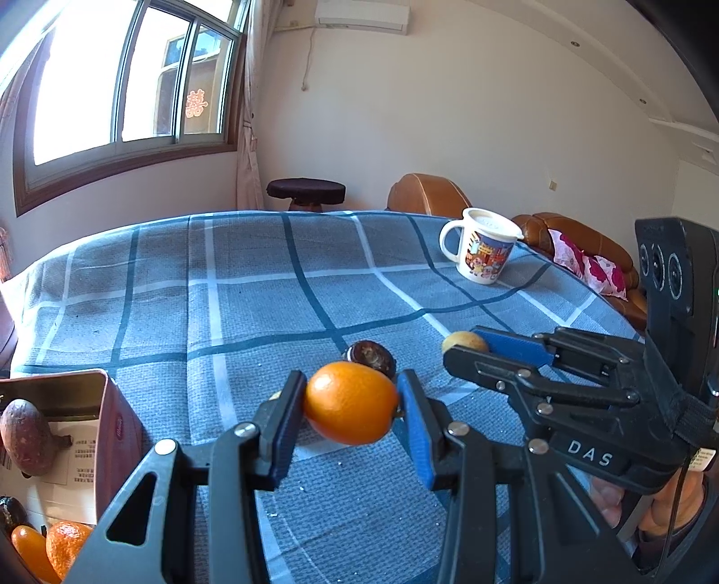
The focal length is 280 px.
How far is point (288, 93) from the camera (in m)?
1.826
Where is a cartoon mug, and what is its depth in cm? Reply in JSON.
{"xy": [488, 240], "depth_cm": 34.9}
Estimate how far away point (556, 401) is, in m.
0.091
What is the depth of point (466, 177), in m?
2.127
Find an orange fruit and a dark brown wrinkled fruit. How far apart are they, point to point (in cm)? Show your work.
Orange fruit: at (350, 402), depth ~ 9.9 cm
Dark brown wrinkled fruit: at (370, 353), depth ~ 20.1 cm
Gap in the image plane ~ 1.5 cm
Depth gap = 20.1 - 9.9 = 10.2 cm
Distance = sqrt(gap in the image plane**2 + depth gap**2) = sqrt(1.5**2 + 10.2**2) = 10.3 cm
